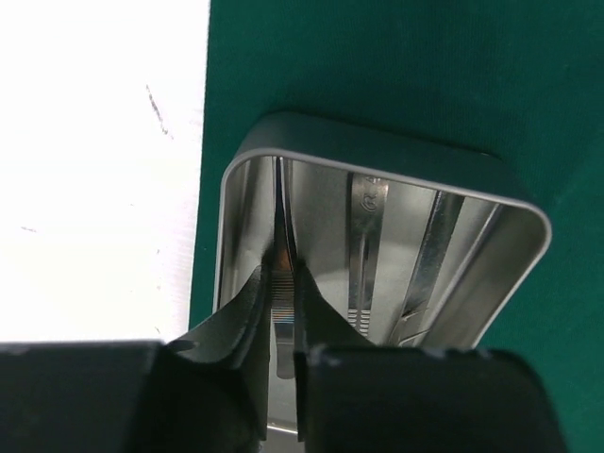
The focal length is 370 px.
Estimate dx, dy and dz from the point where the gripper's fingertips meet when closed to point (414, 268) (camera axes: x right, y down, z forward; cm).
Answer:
(5.0, -0.2, -0.4)

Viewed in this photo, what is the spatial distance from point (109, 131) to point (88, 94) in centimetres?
1.3

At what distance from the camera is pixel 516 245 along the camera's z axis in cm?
11.6

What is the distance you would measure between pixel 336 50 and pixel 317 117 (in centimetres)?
2.0

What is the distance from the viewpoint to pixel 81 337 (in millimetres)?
202

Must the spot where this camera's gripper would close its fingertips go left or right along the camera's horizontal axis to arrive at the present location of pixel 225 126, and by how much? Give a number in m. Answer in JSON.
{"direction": "left", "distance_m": 0.020}

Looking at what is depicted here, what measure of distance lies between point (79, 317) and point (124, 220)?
78 millimetres

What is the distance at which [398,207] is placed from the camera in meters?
0.130

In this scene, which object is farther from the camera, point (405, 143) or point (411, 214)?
point (411, 214)

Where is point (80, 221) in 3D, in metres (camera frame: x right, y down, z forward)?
(-0.091, -0.004, 0.153)

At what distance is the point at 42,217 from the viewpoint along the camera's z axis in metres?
0.154

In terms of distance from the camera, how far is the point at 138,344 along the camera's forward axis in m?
0.033

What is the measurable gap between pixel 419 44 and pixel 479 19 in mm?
16

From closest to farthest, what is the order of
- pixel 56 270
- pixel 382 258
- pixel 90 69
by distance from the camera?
pixel 90 69 → pixel 382 258 → pixel 56 270

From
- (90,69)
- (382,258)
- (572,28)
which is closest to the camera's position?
(572,28)

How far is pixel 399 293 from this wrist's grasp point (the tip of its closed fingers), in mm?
47

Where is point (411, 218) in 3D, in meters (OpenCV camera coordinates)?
(0.040, -0.004, 0.132)

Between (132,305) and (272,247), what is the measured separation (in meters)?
0.083

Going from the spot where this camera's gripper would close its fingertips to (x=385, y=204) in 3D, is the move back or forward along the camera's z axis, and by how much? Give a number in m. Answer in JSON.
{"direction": "back", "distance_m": 0.019}

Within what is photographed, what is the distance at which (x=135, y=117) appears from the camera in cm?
12.3

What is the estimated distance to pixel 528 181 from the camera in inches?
4.69

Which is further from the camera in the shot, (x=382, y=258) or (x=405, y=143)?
(x=382, y=258)

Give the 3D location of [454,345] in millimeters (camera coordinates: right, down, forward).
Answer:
(62, 46, 148)

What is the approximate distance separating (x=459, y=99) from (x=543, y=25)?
0.025m

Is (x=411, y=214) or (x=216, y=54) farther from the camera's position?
(x=411, y=214)

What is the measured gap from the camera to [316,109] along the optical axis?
0.114 m

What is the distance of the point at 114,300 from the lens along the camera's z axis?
0.180m
